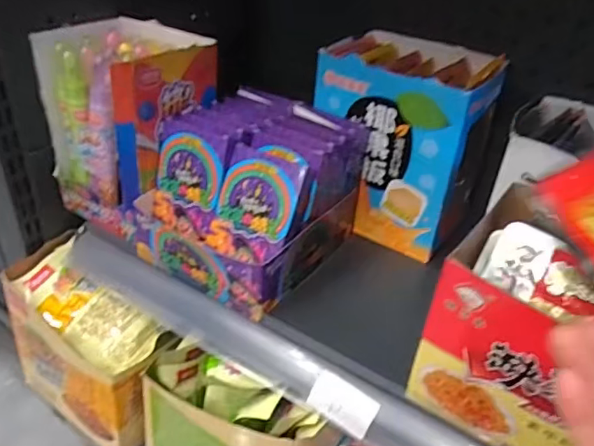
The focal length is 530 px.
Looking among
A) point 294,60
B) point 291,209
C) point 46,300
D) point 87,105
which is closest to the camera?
point 291,209

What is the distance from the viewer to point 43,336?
532 mm

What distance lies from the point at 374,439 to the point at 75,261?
0.351 m

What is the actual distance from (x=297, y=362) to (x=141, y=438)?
230 mm

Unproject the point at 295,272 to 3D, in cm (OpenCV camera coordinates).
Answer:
(-0.2, 4.5, 48.6)

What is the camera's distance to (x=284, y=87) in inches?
27.40

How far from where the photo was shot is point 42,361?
0.566 meters

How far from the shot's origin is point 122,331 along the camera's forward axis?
0.526m

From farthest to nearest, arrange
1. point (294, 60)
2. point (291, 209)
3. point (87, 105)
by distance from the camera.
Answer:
point (294, 60), point (87, 105), point (291, 209)

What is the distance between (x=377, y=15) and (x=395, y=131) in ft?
0.660

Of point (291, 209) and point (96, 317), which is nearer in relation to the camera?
point (291, 209)

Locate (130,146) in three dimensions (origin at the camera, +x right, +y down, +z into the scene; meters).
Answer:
(-0.146, -0.067, 0.467)

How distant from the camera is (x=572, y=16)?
1.622ft

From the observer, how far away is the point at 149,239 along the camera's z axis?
48.7cm

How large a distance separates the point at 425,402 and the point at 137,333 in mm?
286

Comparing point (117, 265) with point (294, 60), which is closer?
point (117, 265)

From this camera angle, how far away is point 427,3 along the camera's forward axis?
0.586 metres

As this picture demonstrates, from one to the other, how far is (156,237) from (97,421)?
7.93 inches

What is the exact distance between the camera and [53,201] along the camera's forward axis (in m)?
0.577

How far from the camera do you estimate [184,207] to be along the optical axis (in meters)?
0.484

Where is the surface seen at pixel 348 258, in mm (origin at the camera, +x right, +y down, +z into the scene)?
(55, 38, 569)

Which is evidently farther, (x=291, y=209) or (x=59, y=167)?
(x=59, y=167)

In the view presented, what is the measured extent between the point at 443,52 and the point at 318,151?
21.6 cm
